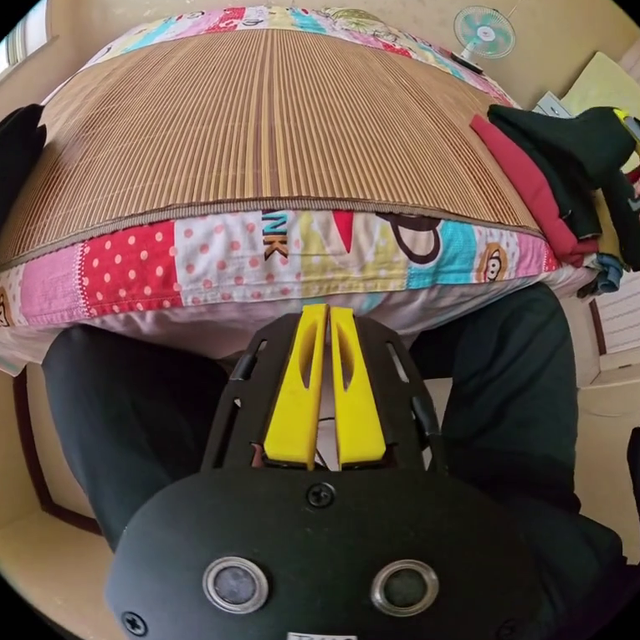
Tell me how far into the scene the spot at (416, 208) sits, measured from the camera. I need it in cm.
I'd say 27.2 cm.
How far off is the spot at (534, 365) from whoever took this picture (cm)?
Estimated at 30.6 cm.
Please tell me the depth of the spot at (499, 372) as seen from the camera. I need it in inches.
That's 14.4 in.
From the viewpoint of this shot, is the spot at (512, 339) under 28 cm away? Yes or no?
no
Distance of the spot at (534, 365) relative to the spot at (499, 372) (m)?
Close to 0.072 m.
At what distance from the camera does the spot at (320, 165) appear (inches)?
Depth: 10.1 in.
